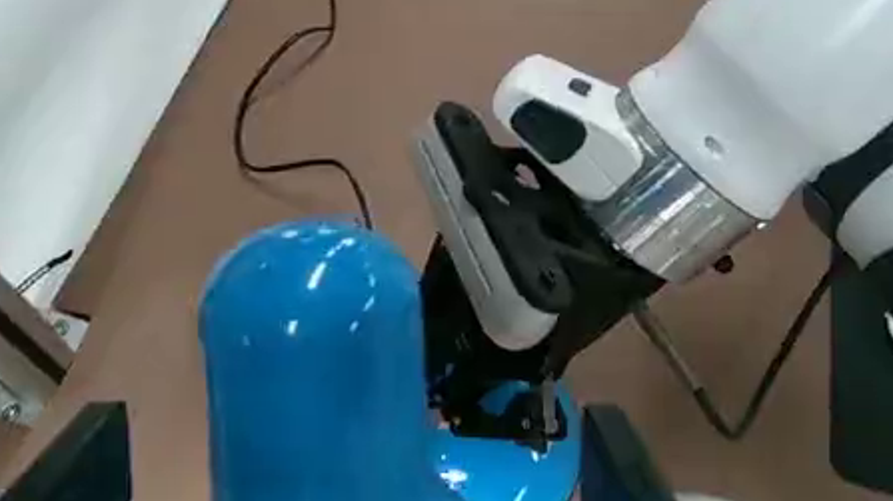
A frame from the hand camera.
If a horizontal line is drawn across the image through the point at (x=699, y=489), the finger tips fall above it.
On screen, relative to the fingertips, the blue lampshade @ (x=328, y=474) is lower.
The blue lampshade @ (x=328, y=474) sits 2 centimeters from the gripper's fingertips.
